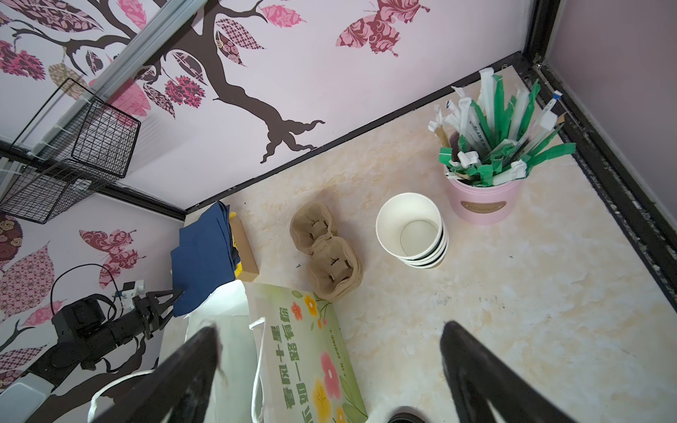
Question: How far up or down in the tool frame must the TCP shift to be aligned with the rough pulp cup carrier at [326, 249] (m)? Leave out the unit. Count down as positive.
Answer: 0.22

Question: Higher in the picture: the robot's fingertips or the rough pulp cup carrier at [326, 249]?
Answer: the rough pulp cup carrier at [326, 249]

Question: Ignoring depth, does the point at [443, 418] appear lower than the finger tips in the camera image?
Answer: yes

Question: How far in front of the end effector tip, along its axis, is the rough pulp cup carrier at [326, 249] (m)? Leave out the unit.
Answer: 0.34

